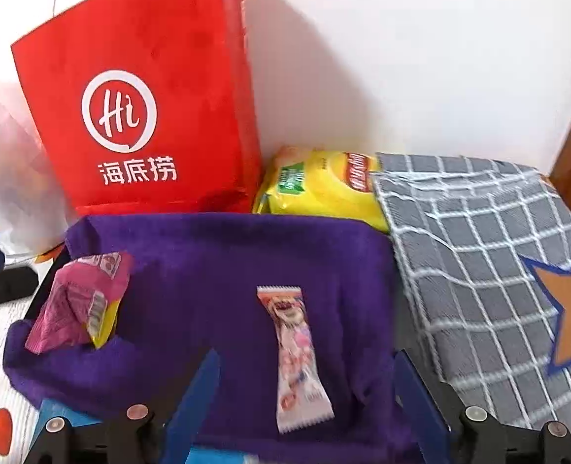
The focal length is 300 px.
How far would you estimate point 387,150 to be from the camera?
36.9 centimetres

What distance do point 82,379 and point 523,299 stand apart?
1.354 ft

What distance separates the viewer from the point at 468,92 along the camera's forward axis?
300 mm

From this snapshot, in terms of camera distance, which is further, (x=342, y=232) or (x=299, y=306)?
(x=342, y=232)

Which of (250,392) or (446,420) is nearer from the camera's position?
(446,420)

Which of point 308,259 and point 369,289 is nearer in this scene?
point 369,289

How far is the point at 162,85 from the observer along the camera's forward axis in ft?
0.695

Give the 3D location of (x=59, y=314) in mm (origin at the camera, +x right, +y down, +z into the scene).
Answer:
(-186, 59, 191)

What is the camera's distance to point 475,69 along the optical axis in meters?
0.277

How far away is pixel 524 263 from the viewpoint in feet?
0.795

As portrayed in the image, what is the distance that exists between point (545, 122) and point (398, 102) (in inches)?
9.32

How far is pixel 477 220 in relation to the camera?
27.8 cm

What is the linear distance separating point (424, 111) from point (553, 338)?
293 millimetres

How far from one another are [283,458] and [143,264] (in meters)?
0.235

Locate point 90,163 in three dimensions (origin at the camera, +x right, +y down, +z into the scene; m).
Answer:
(-0.204, -0.079, 0.267)

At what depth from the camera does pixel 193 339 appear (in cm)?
23.1

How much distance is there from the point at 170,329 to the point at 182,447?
195 millimetres

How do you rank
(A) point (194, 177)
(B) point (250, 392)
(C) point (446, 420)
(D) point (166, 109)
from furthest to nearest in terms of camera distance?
(A) point (194, 177)
(D) point (166, 109)
(B) point (250, 392)
(C) point (446, 420)

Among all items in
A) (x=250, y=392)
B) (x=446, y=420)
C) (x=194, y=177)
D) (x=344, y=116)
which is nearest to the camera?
(x=446, y=420)

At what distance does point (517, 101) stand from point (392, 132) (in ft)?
0.622

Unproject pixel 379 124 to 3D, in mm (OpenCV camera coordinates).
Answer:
(112, -136, 347)

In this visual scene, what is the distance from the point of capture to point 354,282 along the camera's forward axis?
0.244m

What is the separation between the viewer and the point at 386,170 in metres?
0.308
